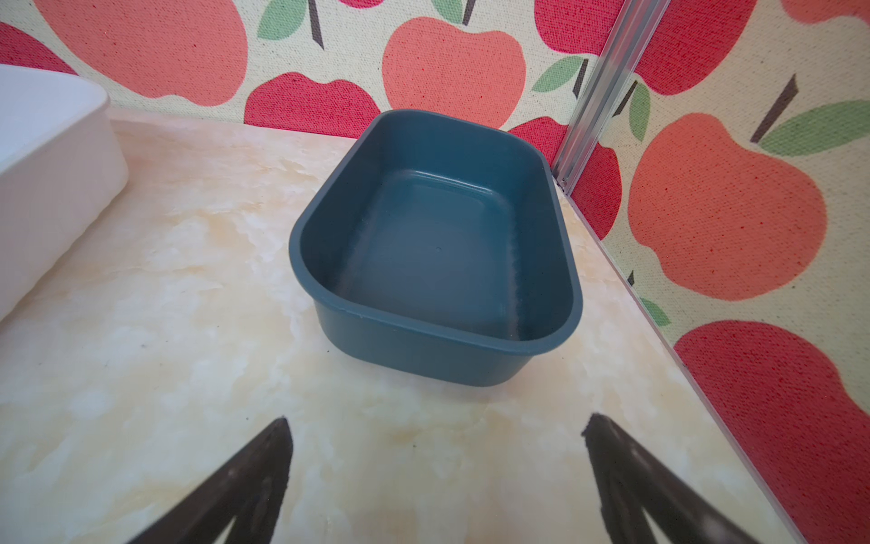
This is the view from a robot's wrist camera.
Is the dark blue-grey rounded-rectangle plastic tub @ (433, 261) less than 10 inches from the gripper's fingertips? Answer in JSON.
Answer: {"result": true}
